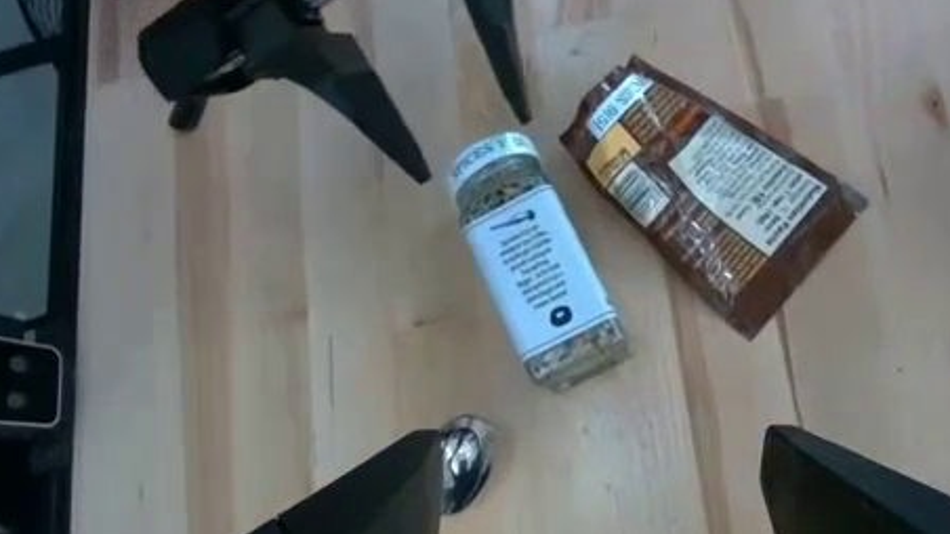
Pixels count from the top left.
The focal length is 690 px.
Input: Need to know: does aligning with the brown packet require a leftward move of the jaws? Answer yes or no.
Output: no
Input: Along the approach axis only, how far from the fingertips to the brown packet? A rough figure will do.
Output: The brown packet is 21 cm ahead.
